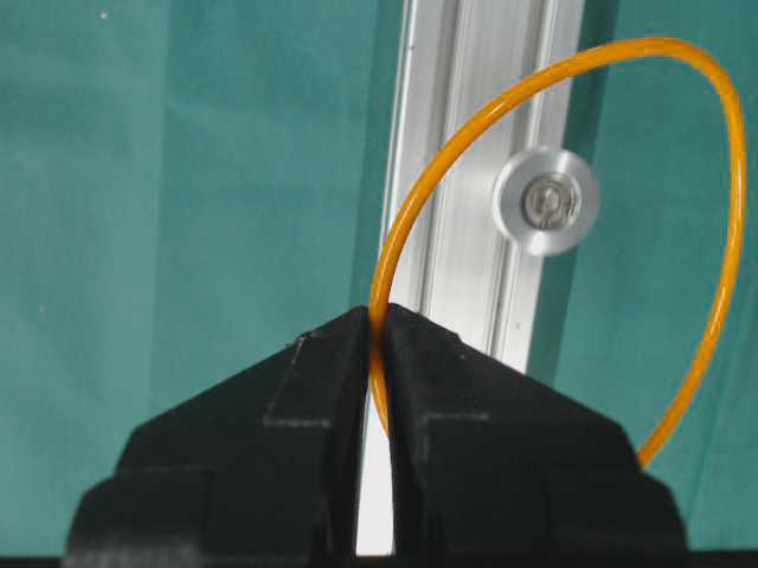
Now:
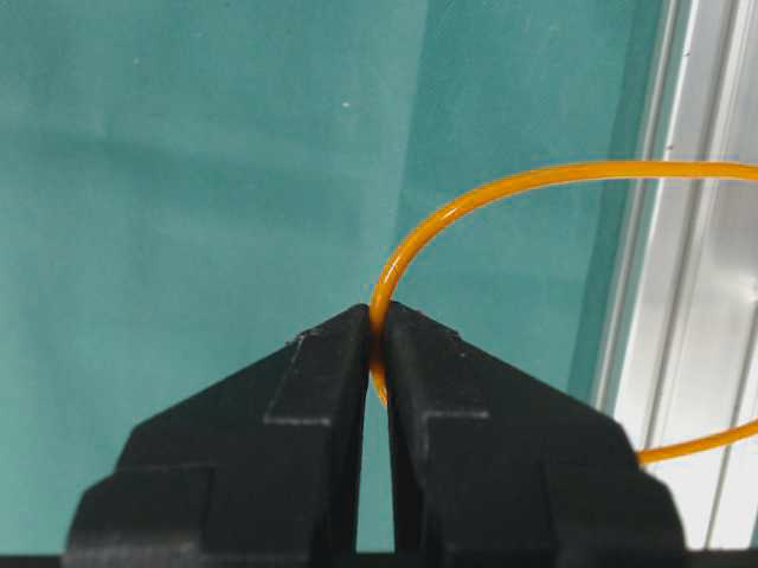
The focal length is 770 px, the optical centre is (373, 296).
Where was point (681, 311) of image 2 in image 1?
[436, 209]
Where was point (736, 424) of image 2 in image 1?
[500, 318]
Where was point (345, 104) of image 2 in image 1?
[102, 15]
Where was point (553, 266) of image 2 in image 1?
[326, 173]
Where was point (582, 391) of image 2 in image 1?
[365, 295]
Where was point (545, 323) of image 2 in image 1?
[323, 230]
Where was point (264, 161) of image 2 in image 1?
[24, 76]
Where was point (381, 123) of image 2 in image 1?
[141, 34]
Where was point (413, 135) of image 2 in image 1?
[174, 45]
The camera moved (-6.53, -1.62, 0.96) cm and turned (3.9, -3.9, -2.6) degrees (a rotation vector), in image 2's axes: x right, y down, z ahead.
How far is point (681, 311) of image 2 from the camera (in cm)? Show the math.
In image 1: (436, 209)
Lens distortion: small
With the camera's turn undone = (436, 209) rotated by (-3.9, 3.9, 2.6) degrees = (491, 265)
Parallax in x = 491 - 681 = -190 px
Pixels from centre = 491 - 373 = 118 px
Depth = (focal length * move right - pixels from centre * move ahead) / parallax = (770 * (-6.53) - 118 * 0.96) / (-190) = (-5028.1 - 113.28) / (-190) = -5141.38 / (-190) = 27.1 cm
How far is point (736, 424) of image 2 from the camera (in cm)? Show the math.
In image 1: (500, 318)
Lens distortion: small
With the camera's turn undone = (500, 318) rotated by (-3.9, 3.9, 2.6) degrees = (553, 378)
Parallax in x = 553 - 736 = -183 px
Pixels from centre = 553 - 373 = 180 px
Depth = (focal length * move right - pixels from centre * move ahead) / parallax = (770 * (-6.53) - 180 * 0.96) / (-183) = (-5028.1 - 172.8) / (-183) = -5200.9 / (-183) = 28.4 cm
